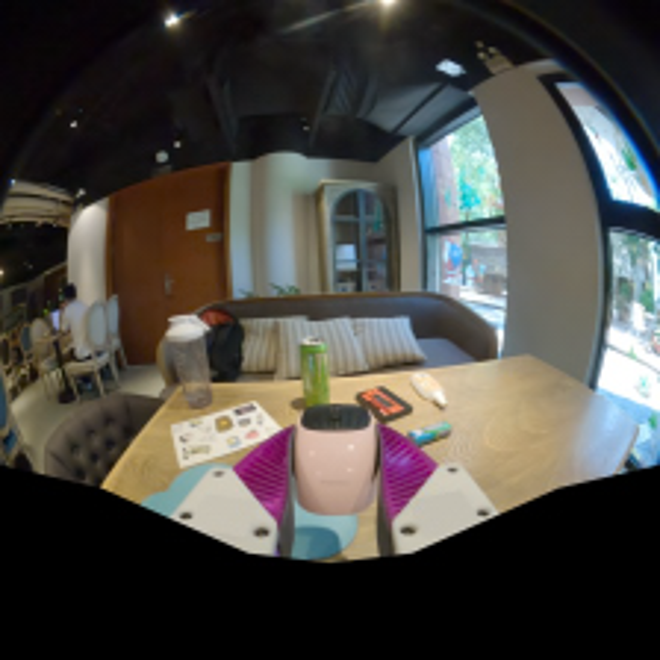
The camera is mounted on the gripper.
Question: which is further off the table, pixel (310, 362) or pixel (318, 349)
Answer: pixel (318, 349)

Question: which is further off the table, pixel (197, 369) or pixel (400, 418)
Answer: pixel (197, 369)

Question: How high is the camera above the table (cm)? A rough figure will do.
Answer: 31

